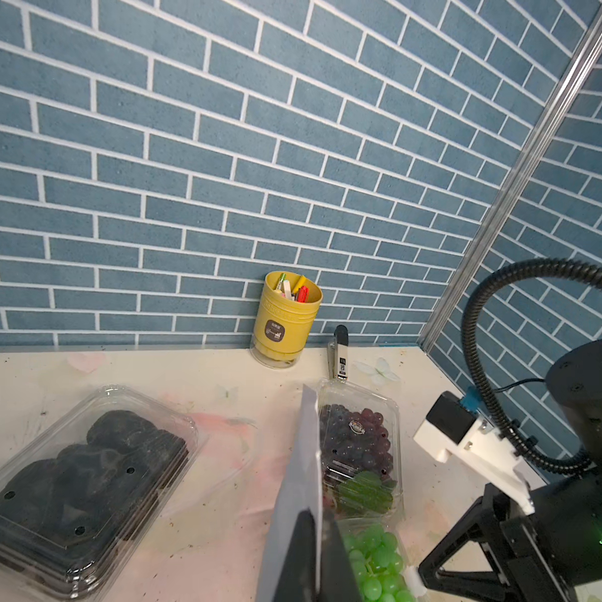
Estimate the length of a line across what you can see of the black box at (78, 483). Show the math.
Real size ≈ 25.4 cm
Edges: (16, 578), (138, 392)
Size in pixels = √((138 − 16)² + (578 − 392)²) = 222 px
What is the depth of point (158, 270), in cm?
58.0
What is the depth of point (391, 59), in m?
0.555
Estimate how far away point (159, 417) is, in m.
0.505
